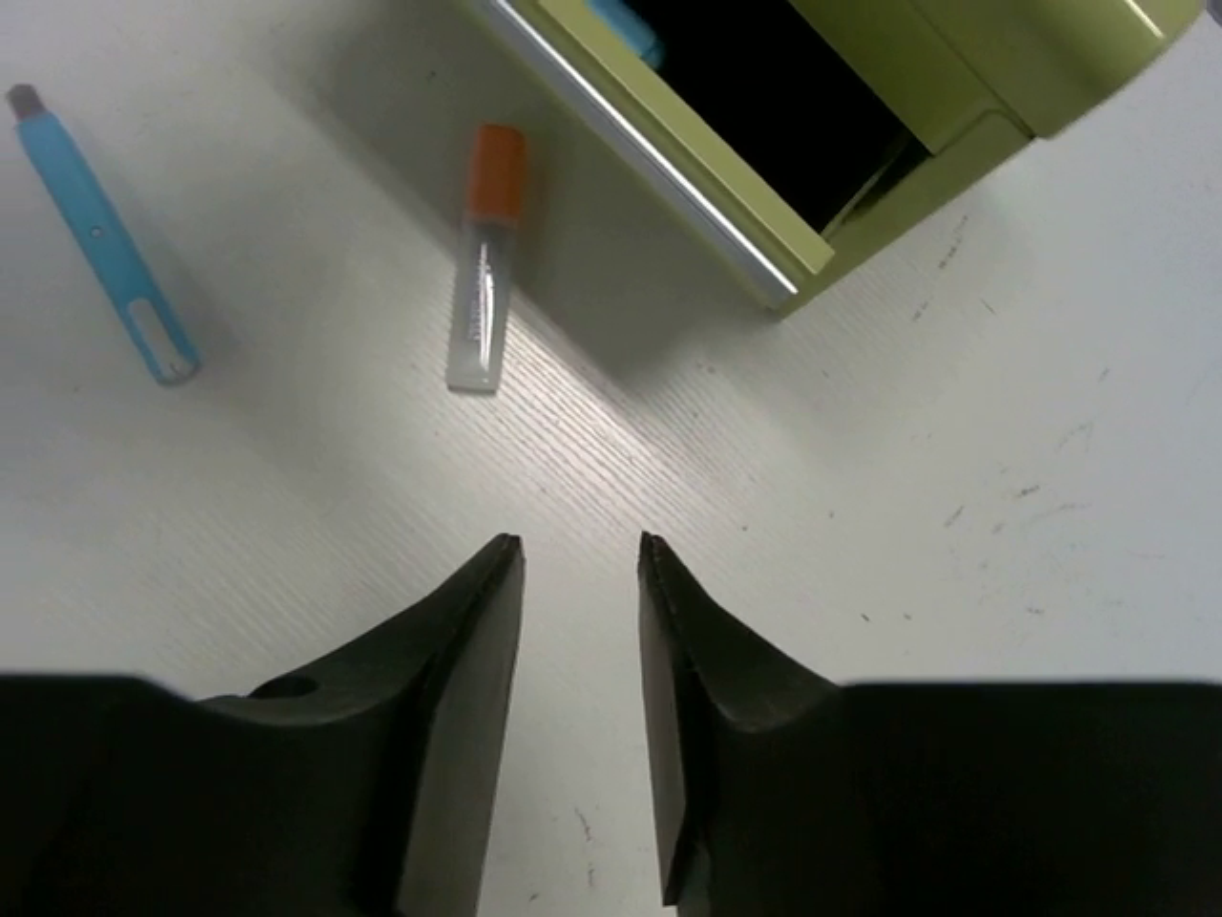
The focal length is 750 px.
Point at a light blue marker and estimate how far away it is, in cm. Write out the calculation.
Pixel: (155, 329)
Edges: (79, 245), (118, 222)
Size in pixels = √((118 - 79)² + (245 - 222)²) = 45 px
True size ≈ 1.8 cm
Depth = focal length × true size / size in pixels = 750 × 1.8 / 45 = 30.0 cm
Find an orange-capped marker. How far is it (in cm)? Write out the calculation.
Pixel: (499, 163)
Edges: (470, 389), (502, 126)
Size in pixels = √((502 - 470)² + (389 - 126)²) = 265 px
True size ≈ 11.8 cm
Depth = focal length × true size / size in pixels = 750 × 11.8 / 265 = 33.4 cm
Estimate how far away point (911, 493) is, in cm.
36.7
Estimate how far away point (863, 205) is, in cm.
26.6
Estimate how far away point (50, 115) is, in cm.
31.2
